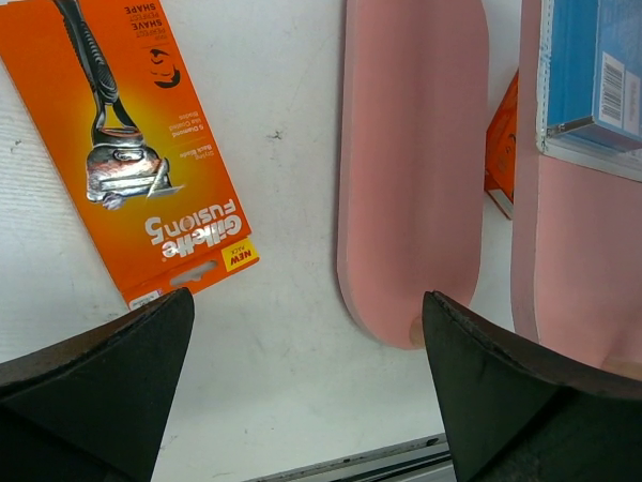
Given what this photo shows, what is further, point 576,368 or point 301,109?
point 301,109

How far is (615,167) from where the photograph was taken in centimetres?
26.6

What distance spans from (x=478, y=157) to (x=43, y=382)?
45.2 centimetres

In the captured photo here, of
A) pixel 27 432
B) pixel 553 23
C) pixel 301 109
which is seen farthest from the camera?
pixel 301 109

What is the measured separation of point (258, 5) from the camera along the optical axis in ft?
1.11

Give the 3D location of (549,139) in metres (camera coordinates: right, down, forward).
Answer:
(0.120, -0.053, 0.220)

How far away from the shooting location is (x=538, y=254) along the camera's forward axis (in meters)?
0.22

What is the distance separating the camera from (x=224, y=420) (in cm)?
33.3

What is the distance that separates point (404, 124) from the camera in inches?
15.42

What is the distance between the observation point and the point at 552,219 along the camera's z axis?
0.749ft

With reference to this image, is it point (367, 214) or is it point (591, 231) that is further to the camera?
point (367, 214)

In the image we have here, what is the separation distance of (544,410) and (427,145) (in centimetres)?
36.8

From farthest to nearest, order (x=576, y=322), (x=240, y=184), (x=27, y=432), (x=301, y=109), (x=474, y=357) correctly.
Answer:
1. (x=301, y=109)
2. (x=240, y=184)
3. (x=576, y=322)
4. (x=474, y=357)
5. (x=27, y=432)

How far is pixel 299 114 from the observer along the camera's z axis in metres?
0.36

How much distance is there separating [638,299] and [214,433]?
1.094 feet

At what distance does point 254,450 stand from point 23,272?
221mm

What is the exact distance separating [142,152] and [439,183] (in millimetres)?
275

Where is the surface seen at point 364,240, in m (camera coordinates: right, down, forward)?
(0.038, 0.000, 0.371)

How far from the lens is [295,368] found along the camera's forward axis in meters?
0.37

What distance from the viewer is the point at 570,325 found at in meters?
0.24

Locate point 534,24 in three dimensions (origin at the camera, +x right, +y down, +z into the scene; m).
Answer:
(0.112, -0.113, 0.219)

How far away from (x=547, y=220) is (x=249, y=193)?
0.21 metres
